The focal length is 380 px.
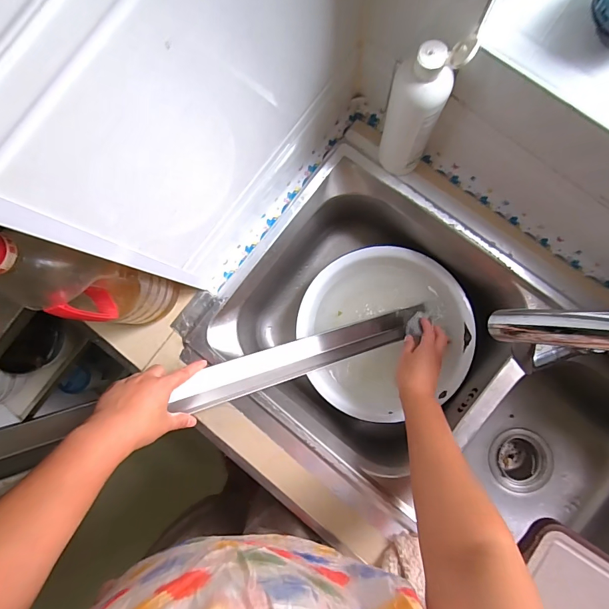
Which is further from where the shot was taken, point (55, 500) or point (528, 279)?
point (528, 279)

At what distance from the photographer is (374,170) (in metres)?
0.572

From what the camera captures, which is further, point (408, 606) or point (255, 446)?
point (255, 446)

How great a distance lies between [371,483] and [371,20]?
631 mm

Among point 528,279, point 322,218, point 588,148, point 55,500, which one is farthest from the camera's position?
point 322,218

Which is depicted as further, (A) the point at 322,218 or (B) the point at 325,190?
(A) the point at 322,218

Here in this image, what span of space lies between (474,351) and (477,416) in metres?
0.115

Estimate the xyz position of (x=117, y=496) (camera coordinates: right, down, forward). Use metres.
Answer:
(-0.602, 0.619, 1.213)

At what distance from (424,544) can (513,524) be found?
1.066 feet

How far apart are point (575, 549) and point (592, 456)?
0.751 ft

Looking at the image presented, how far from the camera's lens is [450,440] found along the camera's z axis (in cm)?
46.1

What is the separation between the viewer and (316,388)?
2.104 ft

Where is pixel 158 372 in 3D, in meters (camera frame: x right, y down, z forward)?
(-0.187, 0.087, 0.483)

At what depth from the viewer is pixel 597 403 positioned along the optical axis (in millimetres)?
615

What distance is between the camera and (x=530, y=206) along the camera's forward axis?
1.747ft

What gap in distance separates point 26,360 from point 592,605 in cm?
101.0

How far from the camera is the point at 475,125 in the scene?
1.571 ft

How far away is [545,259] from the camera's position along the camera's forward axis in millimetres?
536

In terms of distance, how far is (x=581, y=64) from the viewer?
36.1 cm

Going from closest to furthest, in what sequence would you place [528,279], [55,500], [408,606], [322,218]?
1. [408,606]
2. [55,500]
3. [528,279]
4. [322,218]

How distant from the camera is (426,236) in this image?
625mm

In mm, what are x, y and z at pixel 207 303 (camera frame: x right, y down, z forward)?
(-148, -2, 577)

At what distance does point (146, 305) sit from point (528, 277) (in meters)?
0.534
